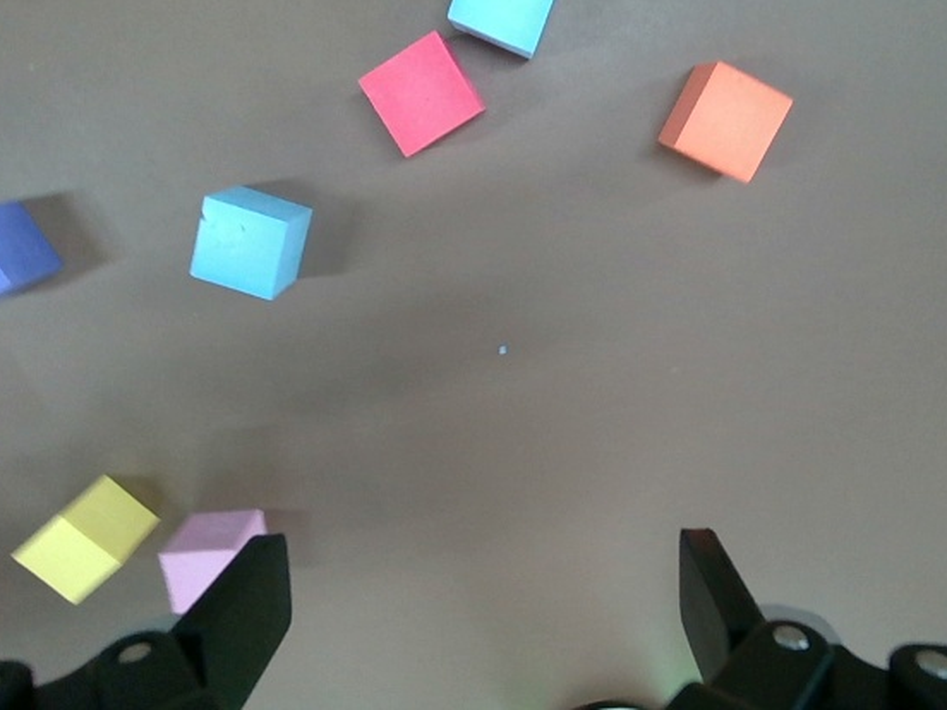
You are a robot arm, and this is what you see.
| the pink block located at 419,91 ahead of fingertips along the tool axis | 0.297 m |
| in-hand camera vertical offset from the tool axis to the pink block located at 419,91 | up: 0.165 m |
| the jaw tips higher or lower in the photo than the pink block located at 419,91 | lower |
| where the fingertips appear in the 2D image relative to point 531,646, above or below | above |
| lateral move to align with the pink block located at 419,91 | left: 0.059 m |
